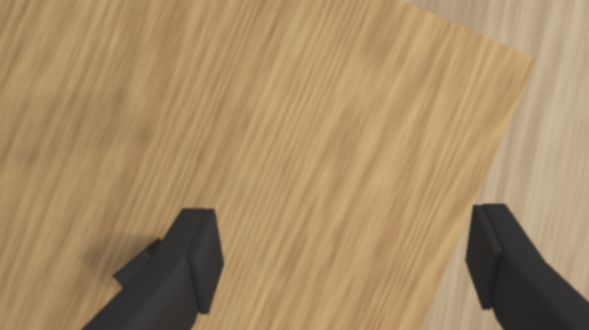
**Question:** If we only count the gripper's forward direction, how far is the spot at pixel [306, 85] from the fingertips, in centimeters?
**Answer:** Approx. 11.5cm

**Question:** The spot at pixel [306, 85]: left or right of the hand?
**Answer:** Left

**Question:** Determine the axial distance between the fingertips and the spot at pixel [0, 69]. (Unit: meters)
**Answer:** Approx. 0.115m

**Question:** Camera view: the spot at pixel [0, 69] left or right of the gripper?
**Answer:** Left

